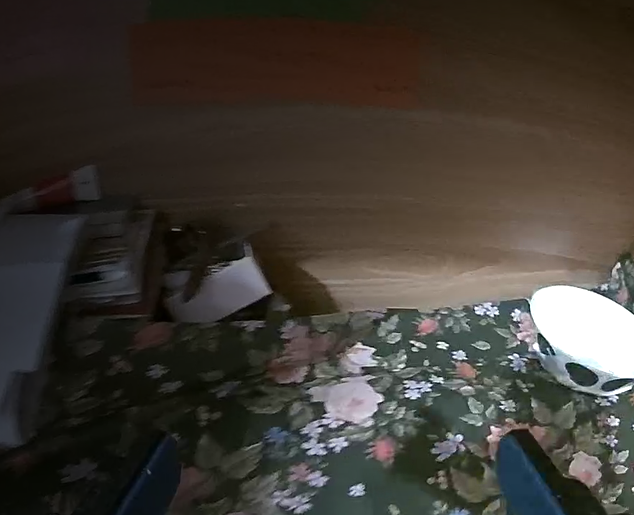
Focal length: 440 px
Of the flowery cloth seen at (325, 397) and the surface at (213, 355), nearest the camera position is the surface at (213, 355).
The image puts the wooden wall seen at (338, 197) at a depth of 0.36 meters.
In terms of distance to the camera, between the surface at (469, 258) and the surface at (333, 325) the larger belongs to the surface at (469, 258).
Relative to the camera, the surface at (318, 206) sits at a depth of 0.36 meters.
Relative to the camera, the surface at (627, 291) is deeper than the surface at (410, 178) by 0.07 meters.
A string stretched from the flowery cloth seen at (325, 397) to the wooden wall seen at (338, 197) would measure 0.16 meters.
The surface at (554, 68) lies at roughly 0.31 meters from the camera.
